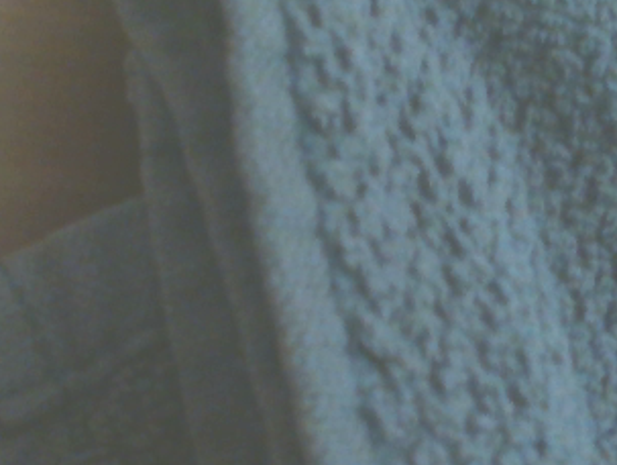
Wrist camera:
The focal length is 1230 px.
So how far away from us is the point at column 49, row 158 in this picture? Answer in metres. About 0.150 meters
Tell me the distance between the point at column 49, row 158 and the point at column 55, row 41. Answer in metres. About 0.015 meters
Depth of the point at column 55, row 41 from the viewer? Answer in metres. About 0.153 meters
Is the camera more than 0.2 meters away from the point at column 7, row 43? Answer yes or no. No
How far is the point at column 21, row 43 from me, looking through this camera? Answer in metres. About 0.152 meters
